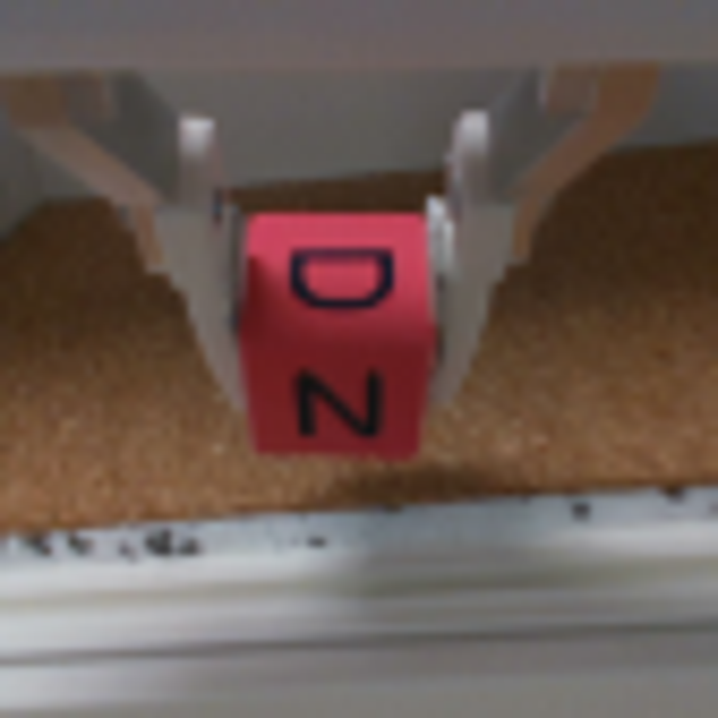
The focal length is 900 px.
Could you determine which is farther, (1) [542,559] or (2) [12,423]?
(2) [12,423]

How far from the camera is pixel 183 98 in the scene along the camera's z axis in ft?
1.63

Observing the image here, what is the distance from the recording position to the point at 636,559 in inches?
8.20

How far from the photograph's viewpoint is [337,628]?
0.20m

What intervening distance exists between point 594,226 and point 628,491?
0.19 metres

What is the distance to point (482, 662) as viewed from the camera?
0.19m

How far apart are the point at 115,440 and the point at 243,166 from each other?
0.29 meters

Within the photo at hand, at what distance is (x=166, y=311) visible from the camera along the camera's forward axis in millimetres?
342

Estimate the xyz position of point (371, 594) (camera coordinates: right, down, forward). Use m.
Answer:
(0.001, 0.054, 0.207)

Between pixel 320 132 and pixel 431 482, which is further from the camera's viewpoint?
pixel 320 132

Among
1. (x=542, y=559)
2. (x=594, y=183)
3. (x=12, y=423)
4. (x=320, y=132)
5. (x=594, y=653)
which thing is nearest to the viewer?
(x=594, y=653)

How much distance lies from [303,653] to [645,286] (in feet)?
0.62

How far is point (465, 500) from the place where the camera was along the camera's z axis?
0.712 feet

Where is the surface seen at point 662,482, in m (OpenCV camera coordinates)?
(0.070, 0.029, 0.214)

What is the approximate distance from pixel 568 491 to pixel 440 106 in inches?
12.92

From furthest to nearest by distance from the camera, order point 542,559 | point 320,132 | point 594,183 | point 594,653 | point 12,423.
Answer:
point 320,132 → point 594,183 → point 12,423 → point 542,559 → point 594,653

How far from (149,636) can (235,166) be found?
35.4 cm

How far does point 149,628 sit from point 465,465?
0.277 ft

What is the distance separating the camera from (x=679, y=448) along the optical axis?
8.82 inches

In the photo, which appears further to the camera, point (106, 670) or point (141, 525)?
point (141, 525)

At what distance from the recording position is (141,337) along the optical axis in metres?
0.32

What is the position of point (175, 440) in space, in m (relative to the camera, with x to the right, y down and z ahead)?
(-0.054, 0.022, 0.252)

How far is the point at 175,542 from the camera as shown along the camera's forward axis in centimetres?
22.5
